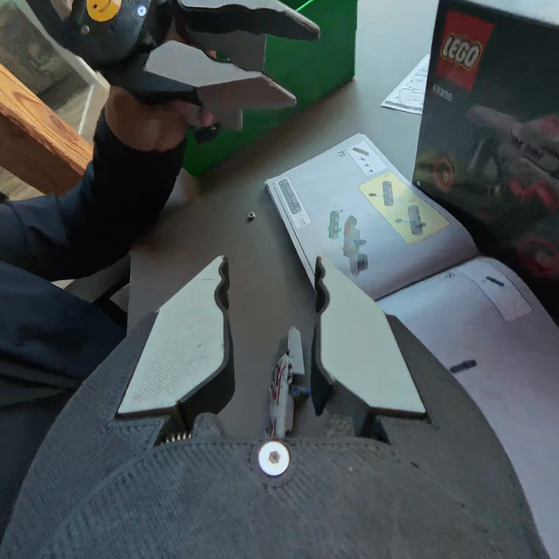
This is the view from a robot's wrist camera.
The distance between the lens and point [486, 47] is 5.0 inches.
Point [370, 406] is at a depth of 2.5 inches.
Point [254, 118] and point [486, 47] are 10.9 inches apart.
In camera coordinates, point [275, 17] has a depth of 6.6 inches.
The direct distance between point [370, 406] and point [111, 125] works out to 12.2 inches.
